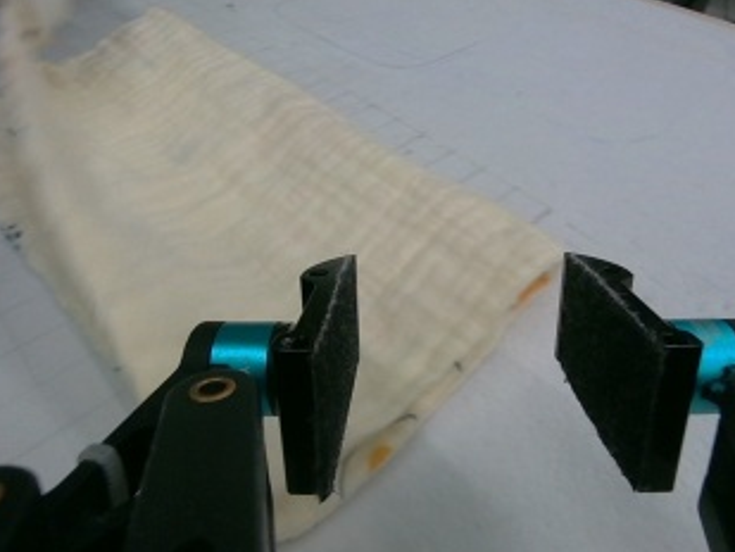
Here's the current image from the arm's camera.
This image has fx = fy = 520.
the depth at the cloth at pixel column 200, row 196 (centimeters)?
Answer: Close to 23.0 centimeters.
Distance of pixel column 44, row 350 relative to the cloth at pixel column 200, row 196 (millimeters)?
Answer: 86 millimeters
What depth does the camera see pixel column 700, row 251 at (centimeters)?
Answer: It's roughly 19.8 centimeters from the lens.
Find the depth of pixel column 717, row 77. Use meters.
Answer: Pixel column 717, row 77 sits about 0.296 meters away.
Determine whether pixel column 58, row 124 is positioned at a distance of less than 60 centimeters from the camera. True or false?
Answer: True.
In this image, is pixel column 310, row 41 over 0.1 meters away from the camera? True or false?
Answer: True.
